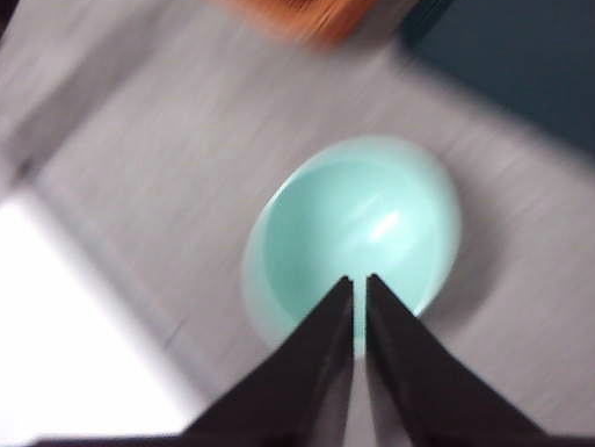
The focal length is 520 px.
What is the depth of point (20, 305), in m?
0.409
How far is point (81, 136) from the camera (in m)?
0.478
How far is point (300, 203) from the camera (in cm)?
33.0
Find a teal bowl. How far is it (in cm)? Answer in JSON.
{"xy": [354, 239], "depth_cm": 35.0}
